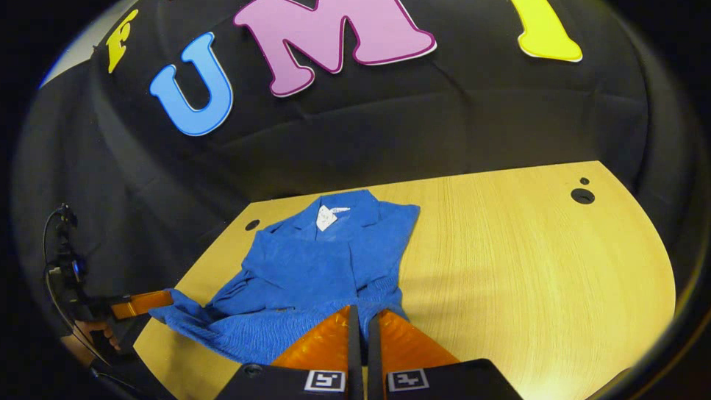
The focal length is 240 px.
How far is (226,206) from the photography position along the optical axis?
0.87 meters

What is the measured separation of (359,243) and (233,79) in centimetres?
53.1

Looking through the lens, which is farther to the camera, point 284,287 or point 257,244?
point 257,244

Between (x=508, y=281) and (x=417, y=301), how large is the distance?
0.14 m

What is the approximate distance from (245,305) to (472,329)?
38.2 cm

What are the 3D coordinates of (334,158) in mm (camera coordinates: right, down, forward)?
(-53, -118, 578)

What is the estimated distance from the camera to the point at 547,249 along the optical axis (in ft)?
0.87

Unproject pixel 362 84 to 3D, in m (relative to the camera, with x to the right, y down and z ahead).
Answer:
(0.014, -0.258, 0.408)

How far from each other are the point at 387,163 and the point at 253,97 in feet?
1.24

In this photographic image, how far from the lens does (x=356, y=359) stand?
0.08m

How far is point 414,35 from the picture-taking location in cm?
30.2

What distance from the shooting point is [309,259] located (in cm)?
42.8

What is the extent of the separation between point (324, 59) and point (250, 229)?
56.2cm

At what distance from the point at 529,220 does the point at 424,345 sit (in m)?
0.37

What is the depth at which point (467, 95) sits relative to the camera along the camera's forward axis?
1.204 feet

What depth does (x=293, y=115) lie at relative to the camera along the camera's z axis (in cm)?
49.9

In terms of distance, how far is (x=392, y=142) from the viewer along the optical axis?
503 mm

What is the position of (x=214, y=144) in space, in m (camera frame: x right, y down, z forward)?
(-0.441, -0.202, 0.620)

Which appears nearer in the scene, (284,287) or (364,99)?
(284,287)

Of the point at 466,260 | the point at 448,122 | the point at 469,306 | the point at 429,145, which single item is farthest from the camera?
the point at 429,145

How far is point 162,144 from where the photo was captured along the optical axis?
0.65 m

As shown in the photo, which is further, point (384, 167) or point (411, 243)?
point (384, 167)

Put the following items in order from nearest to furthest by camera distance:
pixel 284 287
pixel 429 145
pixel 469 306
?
pixel 469 306
pixel 284 287
pixel 429 145
